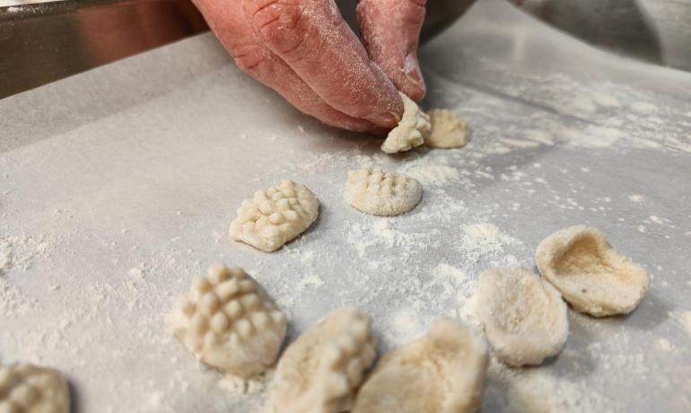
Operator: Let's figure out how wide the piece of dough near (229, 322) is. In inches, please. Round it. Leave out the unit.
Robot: 1
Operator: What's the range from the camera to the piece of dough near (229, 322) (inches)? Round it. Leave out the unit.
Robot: 8
